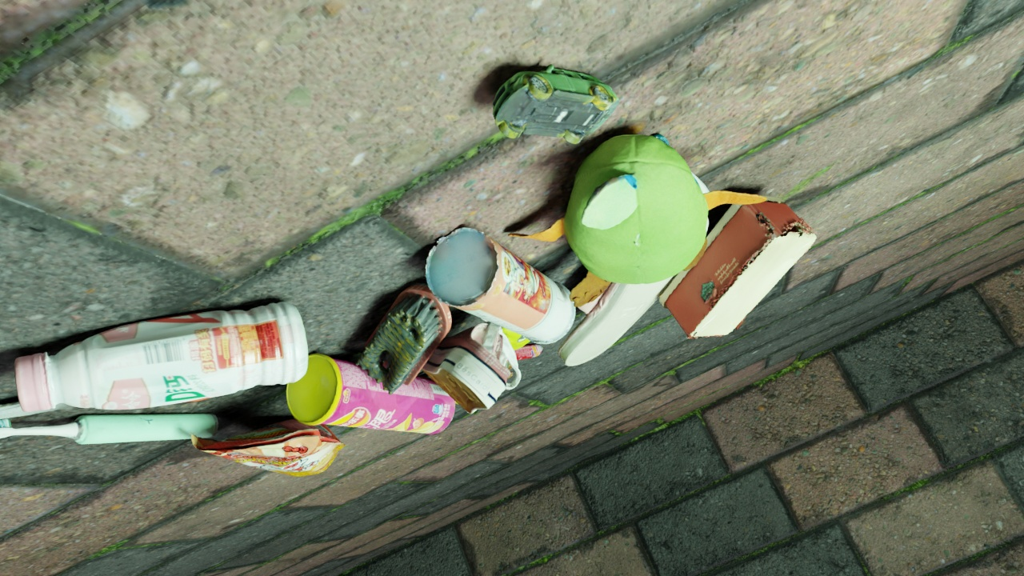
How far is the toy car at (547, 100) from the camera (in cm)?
47.7
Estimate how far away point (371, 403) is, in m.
0.781
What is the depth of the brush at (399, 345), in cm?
72.3
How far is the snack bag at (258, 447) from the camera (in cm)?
81.0
